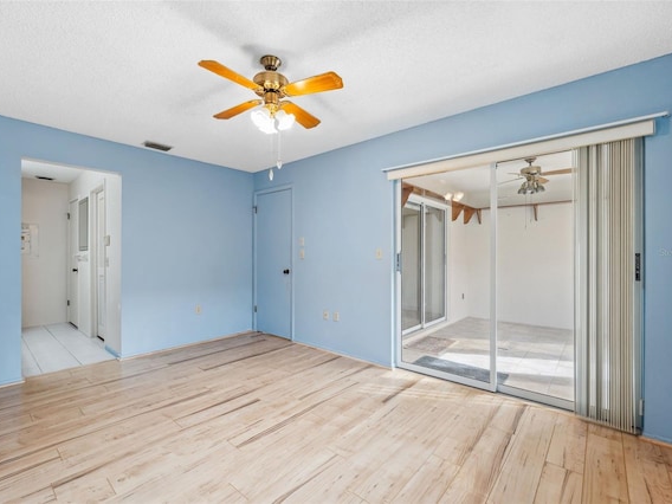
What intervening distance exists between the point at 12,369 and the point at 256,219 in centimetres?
327

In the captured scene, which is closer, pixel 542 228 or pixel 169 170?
pixel 542 228

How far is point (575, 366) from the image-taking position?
2555mm

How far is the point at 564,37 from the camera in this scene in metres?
2.00

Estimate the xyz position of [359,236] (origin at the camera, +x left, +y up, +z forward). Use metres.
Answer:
(-0.26, 0.19, 3.84)

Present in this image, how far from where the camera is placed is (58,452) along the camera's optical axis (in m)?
1.99

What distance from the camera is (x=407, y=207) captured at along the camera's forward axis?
3.82m

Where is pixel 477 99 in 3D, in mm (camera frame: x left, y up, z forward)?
(-1195, 1295, 2813)

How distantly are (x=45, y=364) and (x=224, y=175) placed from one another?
3138 millimetres

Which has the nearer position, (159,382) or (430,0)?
(430,0)

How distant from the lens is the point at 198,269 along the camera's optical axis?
4.47 meters

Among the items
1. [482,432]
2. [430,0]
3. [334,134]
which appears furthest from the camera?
[334,134]

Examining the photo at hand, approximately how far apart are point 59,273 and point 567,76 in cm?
741

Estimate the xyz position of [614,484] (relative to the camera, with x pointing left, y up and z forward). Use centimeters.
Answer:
(-150, -126, 182)

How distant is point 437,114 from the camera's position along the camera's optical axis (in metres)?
3.08

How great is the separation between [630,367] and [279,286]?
3807 mm

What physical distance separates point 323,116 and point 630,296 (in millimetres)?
2772

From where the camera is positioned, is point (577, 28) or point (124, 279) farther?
point (124, 279)

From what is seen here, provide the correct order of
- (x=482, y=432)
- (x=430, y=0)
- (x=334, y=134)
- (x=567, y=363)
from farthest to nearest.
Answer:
(x=334, y=134), (x=567, y=363), (x=482, y=432), (x=430, y=0)

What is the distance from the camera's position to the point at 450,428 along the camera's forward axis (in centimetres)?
237

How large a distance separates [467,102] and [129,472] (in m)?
3.62

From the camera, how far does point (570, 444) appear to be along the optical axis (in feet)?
7.19

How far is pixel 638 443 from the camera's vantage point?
221cm
